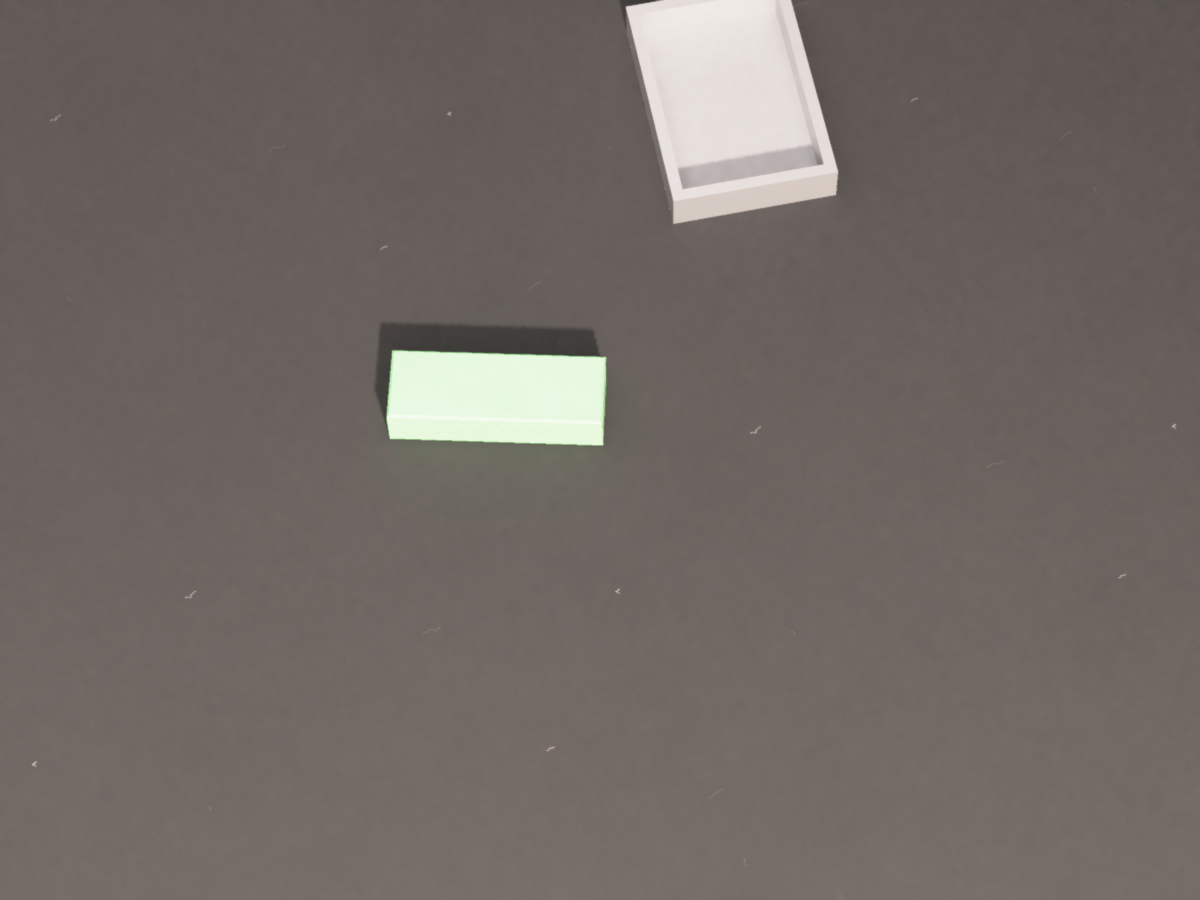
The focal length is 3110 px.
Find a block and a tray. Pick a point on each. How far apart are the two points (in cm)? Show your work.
Block: pixel (497, 397), depth ≈ 116.2 cm
Tray: pixel (730, 105), depth ≈ 123.8 cm
Offset across the image ≈ 14.8 cm
Depth offset = 123.8 - 116.2 = 7.6 cm
Total distance = sqrt(offset across the image^2 + depth offset^2) = sqrt(14.8^2 + 7.6^2) = 16.6 cm
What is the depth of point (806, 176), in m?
1.206
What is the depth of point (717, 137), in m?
1.232
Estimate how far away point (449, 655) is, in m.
1.135
